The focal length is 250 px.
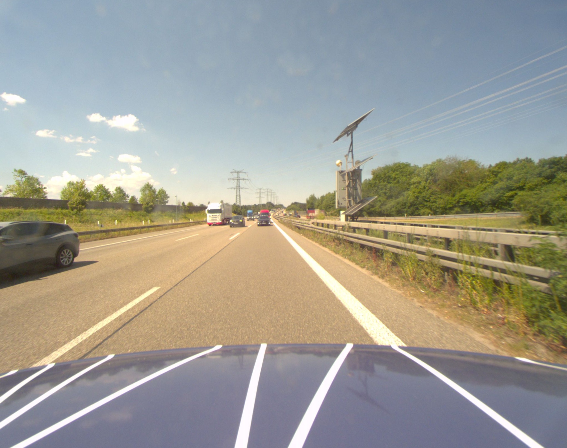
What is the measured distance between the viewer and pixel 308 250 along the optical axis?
38.7 ft

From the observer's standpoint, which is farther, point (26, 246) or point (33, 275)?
point (33, 275)

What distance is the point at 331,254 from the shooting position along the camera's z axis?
1060 centimetres

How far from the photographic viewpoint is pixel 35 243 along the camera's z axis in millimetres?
6948

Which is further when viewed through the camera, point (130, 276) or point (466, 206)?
point (466, 206)

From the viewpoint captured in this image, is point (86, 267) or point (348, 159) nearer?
point (86, 267)

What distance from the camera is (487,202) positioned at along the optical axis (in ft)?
169

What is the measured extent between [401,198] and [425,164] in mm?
10936

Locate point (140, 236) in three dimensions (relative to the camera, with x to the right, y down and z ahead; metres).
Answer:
(-13.39, 1.15, 22.72)

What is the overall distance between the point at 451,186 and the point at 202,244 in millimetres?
61104

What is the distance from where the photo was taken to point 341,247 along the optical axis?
36.2 ft

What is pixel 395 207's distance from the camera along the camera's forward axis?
77.3m

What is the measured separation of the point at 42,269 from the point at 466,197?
6700cm

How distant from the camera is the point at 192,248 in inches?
523

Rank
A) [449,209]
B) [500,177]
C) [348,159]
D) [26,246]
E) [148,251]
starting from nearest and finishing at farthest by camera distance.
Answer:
[26,246]
[148,251]
[348,159]
[500,177]
[449,209]

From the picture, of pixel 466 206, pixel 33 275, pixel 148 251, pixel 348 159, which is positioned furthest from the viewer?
pixel 466 206

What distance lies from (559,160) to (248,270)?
59224mm

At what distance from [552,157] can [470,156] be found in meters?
13.5

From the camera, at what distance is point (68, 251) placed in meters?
8.05

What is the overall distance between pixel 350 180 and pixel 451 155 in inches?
2320

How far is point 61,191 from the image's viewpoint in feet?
218

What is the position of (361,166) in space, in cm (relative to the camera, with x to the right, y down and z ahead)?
(358, -266, 1211)

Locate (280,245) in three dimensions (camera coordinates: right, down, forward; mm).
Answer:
(-212, 1160, 13624)
